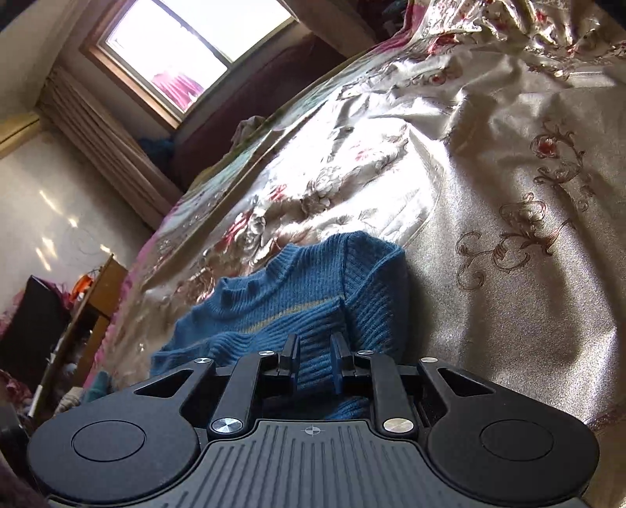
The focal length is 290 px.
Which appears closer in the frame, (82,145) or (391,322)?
(391,322)

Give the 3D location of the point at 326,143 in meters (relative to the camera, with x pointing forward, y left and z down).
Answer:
(0.461, -0.022, -0.212)

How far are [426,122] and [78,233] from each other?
2445mm

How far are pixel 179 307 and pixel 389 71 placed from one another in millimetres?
643

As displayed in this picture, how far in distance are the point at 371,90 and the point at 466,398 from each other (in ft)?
1.975

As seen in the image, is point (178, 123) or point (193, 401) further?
point (178, 123)

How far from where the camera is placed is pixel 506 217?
152 mm

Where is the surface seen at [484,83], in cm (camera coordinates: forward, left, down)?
(27.5, -22.3, -24.4)

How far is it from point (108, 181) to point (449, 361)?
108.82 inches

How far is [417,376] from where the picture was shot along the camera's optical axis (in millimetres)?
82

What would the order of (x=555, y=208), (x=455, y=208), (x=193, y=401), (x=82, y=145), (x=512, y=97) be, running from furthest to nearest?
(x=82, y=145)
(x=512, y=97)
(x=455, y=208)
(x=555, y=208)
(x=193, y=401)

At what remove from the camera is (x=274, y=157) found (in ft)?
2.183

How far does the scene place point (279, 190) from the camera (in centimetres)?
46.4

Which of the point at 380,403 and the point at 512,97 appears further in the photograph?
the point at 512,97

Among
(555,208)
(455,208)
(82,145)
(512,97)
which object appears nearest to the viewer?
(555,208)

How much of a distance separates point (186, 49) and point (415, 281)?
2.634 m

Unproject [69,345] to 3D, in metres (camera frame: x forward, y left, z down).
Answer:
(1.111, 1.296, 0.402)

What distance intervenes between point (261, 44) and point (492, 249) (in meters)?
2.255

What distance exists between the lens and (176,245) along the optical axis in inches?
32.73

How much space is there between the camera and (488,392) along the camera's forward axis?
0.065 metres

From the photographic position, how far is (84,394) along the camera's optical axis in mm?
440

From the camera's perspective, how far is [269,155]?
0.686 m

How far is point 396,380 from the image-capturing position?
0.248ft
